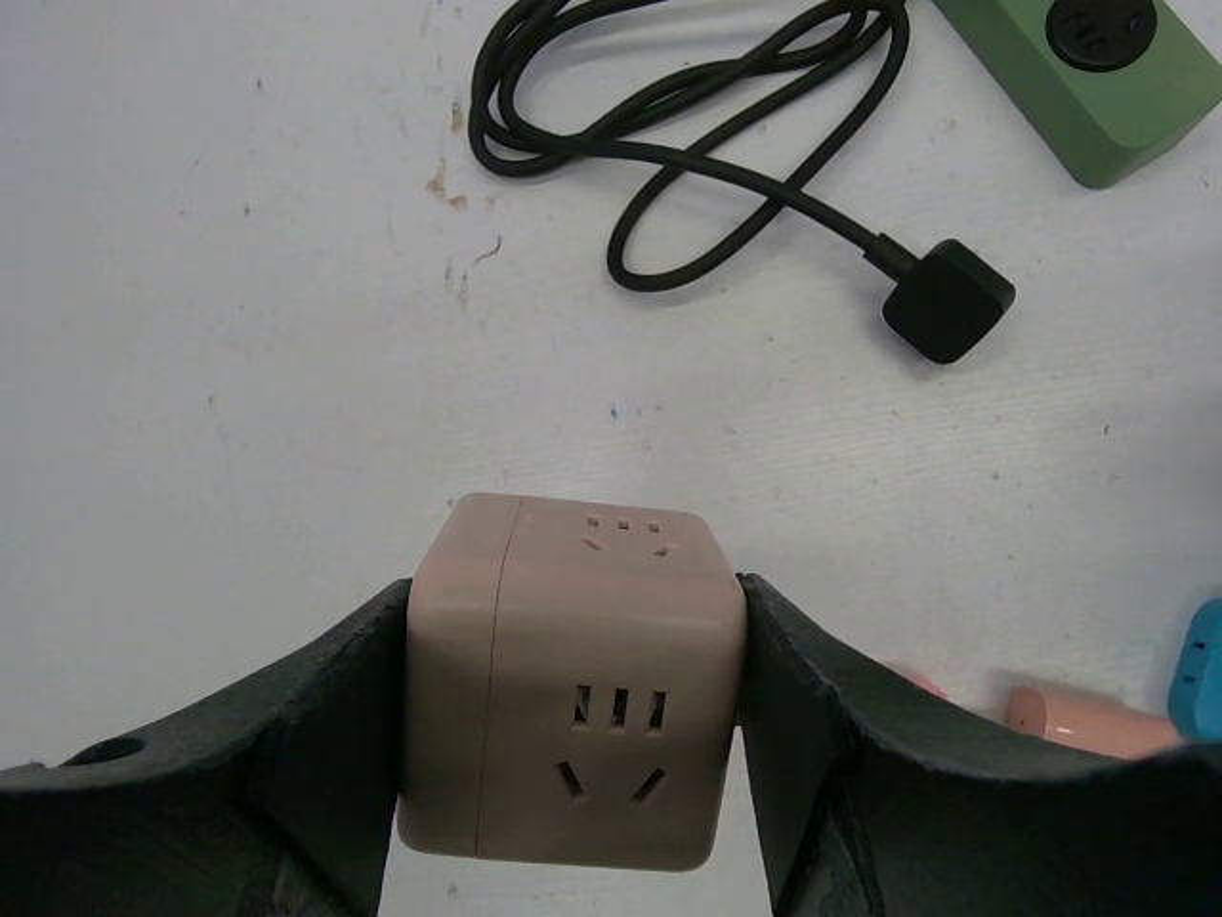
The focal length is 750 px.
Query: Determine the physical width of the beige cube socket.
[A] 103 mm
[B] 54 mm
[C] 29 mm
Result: [B] 54 mm
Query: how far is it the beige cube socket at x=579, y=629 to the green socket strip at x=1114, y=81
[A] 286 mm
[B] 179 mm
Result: [A] 286 mm
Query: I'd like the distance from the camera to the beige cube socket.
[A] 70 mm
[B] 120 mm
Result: [B] 120 mm
